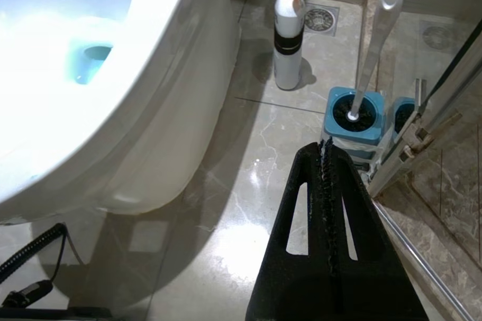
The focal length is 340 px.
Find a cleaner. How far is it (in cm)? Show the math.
Position in the image: (289, 7)
Endpoints: (274, 34), (302, 35)
Size in pixels = sqrt((302 - 274)^2 + (35 - 34)^2) = 28 px
Real size: about 5.6 cm
Distance = focal length * real size / size in pixels = 340 * 5.6 / 28 = 68.0 cm
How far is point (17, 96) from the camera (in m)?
0.504
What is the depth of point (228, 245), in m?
0.681
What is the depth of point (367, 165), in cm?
67.4
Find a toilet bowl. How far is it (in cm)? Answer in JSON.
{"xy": [51, 43], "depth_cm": 54.6}
